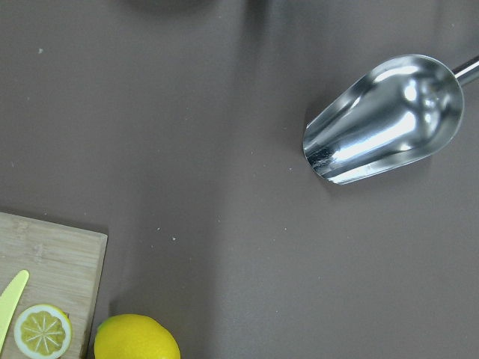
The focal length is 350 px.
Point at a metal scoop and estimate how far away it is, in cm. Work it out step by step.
Location: (400, 114)
Endpoints: (377, 67), (412, 161)
Size in the image = sqrt((412 - 377)**2 + (161 - 67)**2) = 100 px
Real size ~ 9.5 cm
Depth = focal length * real size / size in the image = 350 * 9.5 / 100 = 33.2 cm
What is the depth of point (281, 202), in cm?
36.5
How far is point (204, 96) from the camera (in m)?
0.37
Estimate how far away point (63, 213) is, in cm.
37.3
